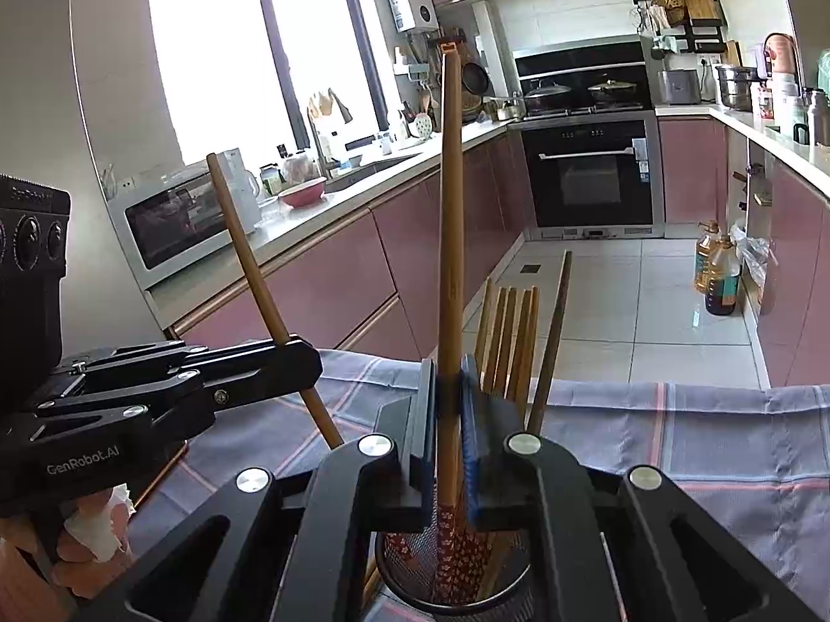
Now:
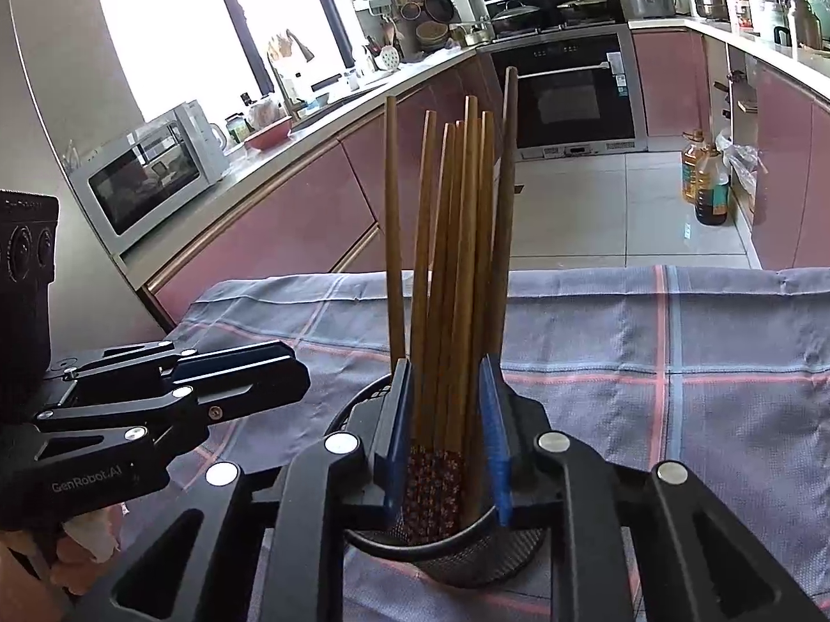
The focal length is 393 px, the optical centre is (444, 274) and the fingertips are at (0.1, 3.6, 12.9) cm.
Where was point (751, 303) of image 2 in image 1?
[736, 419]
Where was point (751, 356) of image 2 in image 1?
[729, 467]
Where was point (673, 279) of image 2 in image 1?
[672, 397]
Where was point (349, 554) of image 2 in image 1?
[375, 604]
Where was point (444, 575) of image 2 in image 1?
out of view
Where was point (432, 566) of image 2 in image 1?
[447, 621]
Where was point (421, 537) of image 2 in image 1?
[444, 599]
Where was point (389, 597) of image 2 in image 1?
out of view
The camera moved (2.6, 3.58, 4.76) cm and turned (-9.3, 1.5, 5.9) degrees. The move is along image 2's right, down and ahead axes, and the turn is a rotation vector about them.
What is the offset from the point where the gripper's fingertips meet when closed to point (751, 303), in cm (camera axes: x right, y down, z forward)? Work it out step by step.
In image 1: (736, 419)
Lens distortion: too large to triangulate
Estimated depth ~ 22.7 cm
Right of the camera ~ 23.0 cm
Down from the camera ~ 2.2 cm
From the fingertips = (right, down, depth) - fingertips = (23.0, 2.2, 22.7) - (0.1, 3.6, 12.9) = (22.9, -1.4, 9.8) cm
Would closing now pinch that exact spot? no
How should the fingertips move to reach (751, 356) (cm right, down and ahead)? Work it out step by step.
In image 1: (729, 467)
Lens distortion: too large to triangulate
Estimated depth ~ 20.0 cm
Right of the camera ~ 20.7 cm
Down from the camera ~ 5.5 cm
From the fingertips = (right, down, depth) - fingertips = (20.7, 5.5, 20.0) - (0.1, 3.6, 12.9) = (20.6, 1.9, 7.1) cm
Would closing now pinch that exact spot? no
